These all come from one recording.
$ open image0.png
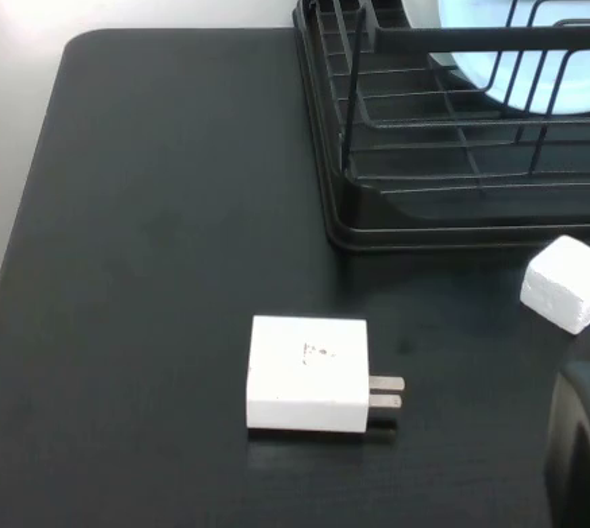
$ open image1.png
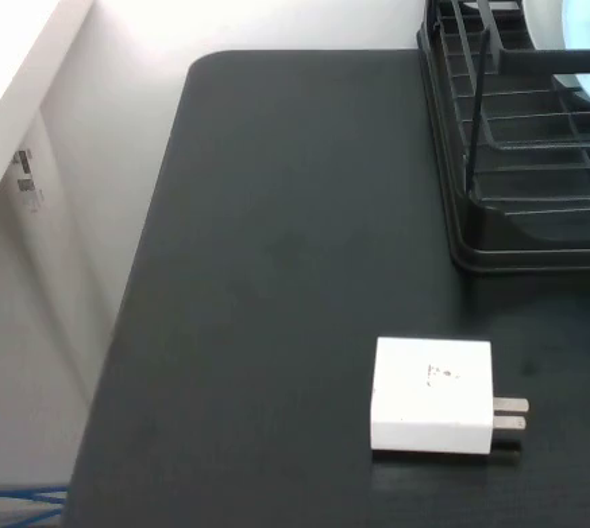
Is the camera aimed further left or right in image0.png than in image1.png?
right
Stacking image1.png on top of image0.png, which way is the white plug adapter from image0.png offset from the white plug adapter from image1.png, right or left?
left
